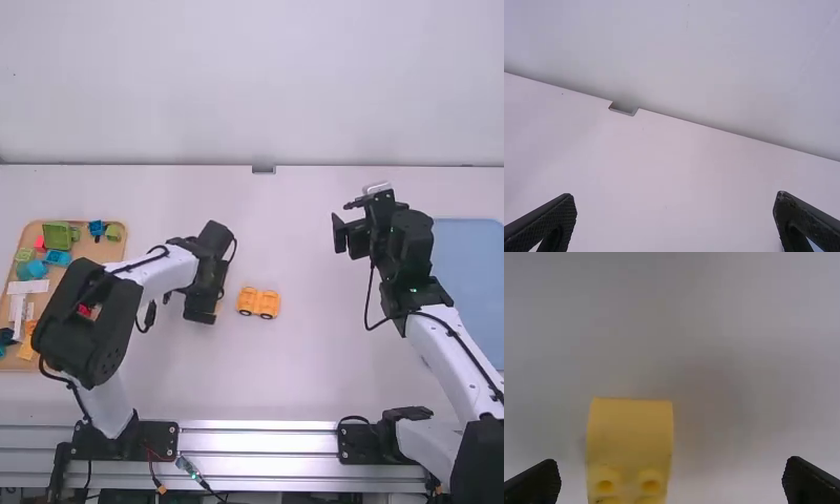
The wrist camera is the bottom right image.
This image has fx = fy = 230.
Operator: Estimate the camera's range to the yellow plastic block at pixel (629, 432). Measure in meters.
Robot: 0.082 m
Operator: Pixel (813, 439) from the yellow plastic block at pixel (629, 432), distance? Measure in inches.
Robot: 3.7 in
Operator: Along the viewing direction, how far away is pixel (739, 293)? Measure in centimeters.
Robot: 8.4 cm
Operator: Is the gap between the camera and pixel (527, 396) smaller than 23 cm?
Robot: yep
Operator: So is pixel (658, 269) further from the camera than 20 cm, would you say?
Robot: nope
